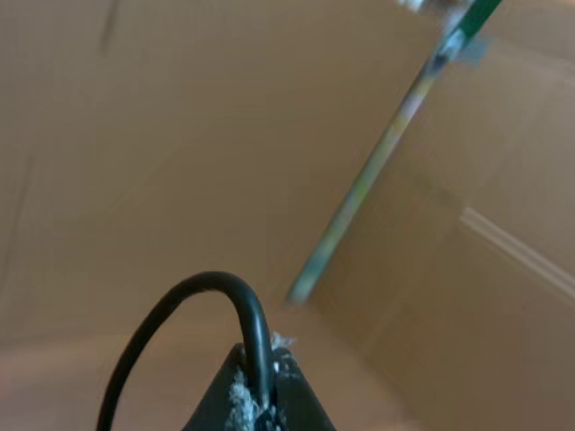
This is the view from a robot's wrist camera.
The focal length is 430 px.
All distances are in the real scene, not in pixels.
The distance separating the spot at pixel (354, 386) and the spot at pixel (35, 19) is roughly 90.1 centimeters.
The distance separating the spot at pixel (562, 379) and the spot at pixel (563, 355) is roughly 4.3 centimeters.
The distance separating the spot at pixel (236, 152) and the spot at pixel (180, 154) is roughly 10.6 centimeters.
Seen from the camera, the spot at pixel (562, 379) lies at a depth of 77.9 centimeters.
The estimated depth of the spot at pixel (35, 19) from the camera is 44.8 centimeters.
In terms of distance to the camera, between the spot at pixel (354, 386) and the spot at pixel (563, 355) the larger belongs to the spot at pixel (354, 386).
Relative to the spot at pixel (180, 154), the spot at pixel (531, 117) is further back by 13.1 centimeters.
